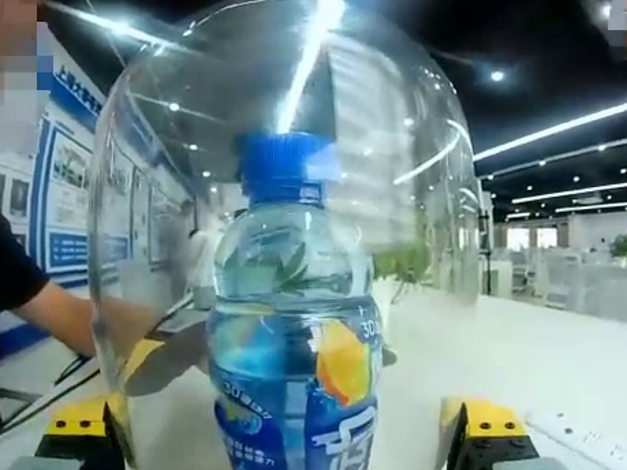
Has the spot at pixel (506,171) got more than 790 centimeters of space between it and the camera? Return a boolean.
False
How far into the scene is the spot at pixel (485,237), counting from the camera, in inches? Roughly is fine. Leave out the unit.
140
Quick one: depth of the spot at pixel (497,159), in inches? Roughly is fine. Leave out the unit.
154
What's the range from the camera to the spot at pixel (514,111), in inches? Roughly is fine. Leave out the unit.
108
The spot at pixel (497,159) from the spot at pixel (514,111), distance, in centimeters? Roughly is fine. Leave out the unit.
130
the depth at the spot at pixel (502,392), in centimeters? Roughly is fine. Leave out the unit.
28
